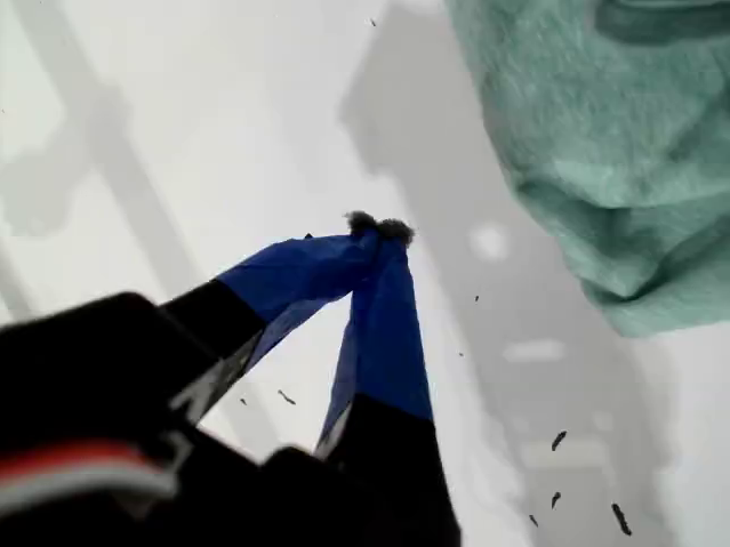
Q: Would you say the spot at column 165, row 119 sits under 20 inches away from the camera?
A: yes
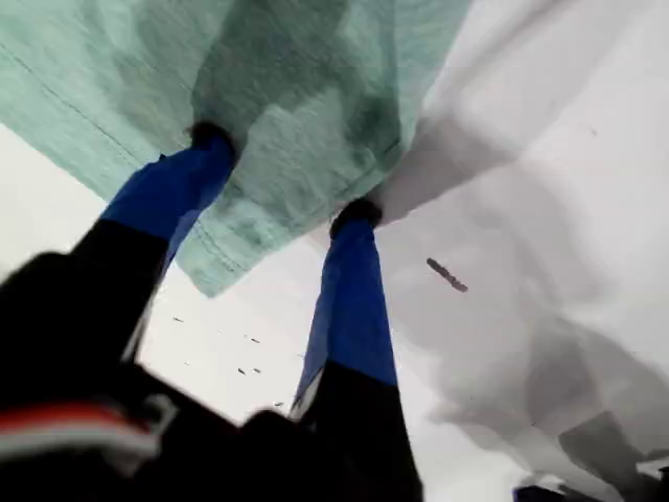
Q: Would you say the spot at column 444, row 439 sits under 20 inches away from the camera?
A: yes
